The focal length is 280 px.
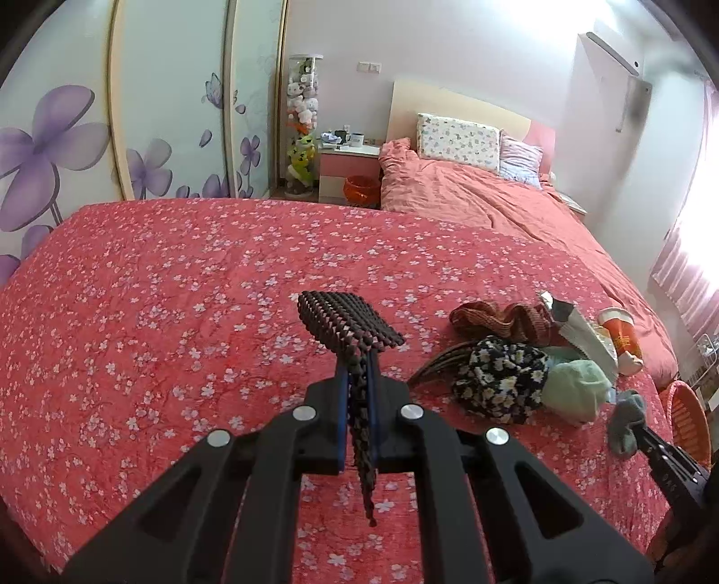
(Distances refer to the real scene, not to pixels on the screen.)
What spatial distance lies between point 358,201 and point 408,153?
0.449 meters

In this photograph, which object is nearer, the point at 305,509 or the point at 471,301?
the point at 305,509

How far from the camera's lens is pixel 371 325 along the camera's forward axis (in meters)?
0.131

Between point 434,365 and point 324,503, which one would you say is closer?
point 324,503

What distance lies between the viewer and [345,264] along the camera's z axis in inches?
12.18

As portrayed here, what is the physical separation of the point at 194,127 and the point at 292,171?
108.0 centimetres

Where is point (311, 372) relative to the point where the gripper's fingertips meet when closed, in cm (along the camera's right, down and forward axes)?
(-3.7, 2.6, 7.4)

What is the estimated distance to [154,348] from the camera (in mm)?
191

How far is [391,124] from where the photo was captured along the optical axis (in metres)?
1.737

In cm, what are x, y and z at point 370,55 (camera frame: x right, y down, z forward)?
(7.7, -171.9, 144.8)

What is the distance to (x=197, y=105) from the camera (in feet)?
2.748

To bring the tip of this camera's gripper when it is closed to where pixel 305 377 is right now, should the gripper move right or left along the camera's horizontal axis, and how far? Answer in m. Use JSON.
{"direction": "left", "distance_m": 0.041}

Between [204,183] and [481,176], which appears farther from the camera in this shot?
[481,176]

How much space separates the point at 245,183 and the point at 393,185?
0.913 m

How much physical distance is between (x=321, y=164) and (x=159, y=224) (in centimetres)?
161.0

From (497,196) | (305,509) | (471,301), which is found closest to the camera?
(305,509)

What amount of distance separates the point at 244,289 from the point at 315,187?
194.8 cm

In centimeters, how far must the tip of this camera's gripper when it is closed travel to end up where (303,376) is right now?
8.7

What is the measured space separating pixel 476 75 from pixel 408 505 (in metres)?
2.399

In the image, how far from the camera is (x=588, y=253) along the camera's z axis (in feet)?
3.513

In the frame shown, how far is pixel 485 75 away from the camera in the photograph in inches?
57.38

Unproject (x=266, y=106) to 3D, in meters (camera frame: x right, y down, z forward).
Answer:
(-0.637, -1.281, 1.495)

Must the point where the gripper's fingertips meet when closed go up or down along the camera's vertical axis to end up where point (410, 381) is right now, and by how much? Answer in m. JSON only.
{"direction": "down", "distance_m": 0.029}

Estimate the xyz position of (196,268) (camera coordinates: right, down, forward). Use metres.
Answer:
(-0.186, -0.028, 0.275)

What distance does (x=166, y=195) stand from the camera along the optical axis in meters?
0.825

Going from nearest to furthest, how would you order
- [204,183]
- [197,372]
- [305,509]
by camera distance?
1. [305,509]
2. [197,372]
3. [204,183]

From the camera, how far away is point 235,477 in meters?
0.053
